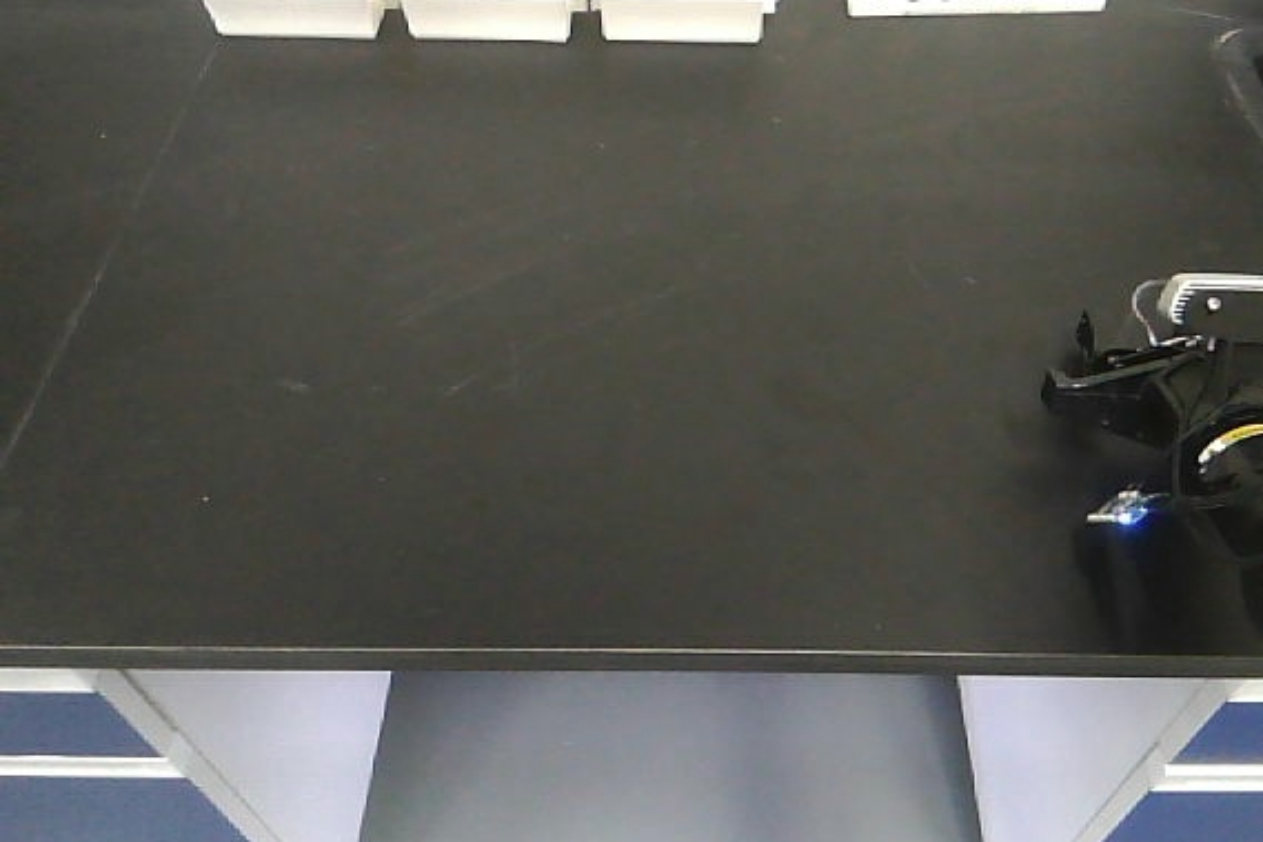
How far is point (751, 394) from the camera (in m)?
0.672
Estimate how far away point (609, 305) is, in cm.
71.8
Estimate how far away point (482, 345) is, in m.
0.691
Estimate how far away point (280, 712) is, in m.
0.911
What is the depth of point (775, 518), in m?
0.612
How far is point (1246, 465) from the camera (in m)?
0.520
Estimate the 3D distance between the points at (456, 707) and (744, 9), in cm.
90.8
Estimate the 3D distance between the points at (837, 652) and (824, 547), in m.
0.059
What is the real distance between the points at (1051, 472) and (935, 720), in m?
0.792
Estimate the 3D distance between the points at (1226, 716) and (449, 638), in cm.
47.4
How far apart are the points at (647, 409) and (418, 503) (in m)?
0.143
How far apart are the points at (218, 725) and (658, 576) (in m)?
0.416
